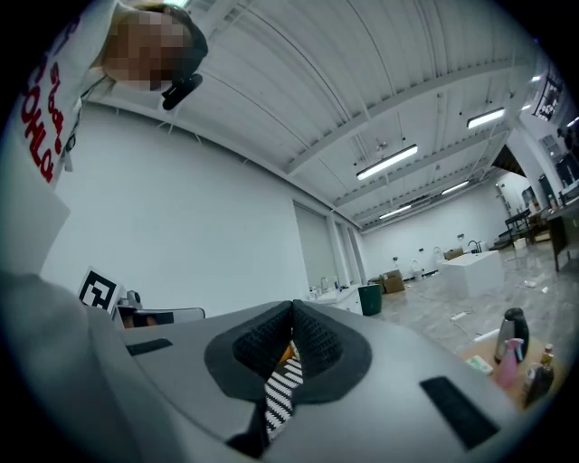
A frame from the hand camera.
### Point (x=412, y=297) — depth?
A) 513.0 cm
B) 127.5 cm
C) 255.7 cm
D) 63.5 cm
C) 255.7 cm

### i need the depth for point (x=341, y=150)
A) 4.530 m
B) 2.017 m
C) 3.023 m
B) 2.017 m

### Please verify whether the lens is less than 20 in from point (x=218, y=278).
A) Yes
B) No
B) No

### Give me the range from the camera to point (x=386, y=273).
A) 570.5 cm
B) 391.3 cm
B) 391.3 cm

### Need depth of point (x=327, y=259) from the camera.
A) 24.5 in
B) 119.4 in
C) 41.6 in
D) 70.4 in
B) 119.4 in

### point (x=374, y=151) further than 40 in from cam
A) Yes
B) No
A) Yes

